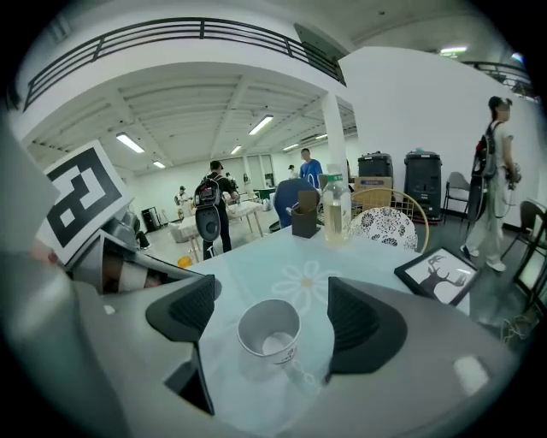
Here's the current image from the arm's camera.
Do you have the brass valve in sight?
no
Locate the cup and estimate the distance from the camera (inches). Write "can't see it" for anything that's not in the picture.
(268, 333), 6.2 inches
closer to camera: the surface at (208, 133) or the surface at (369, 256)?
the surface at (369, 256)
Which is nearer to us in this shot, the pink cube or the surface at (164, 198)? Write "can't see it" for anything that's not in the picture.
can't see it
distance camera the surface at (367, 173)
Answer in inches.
71.3 inches
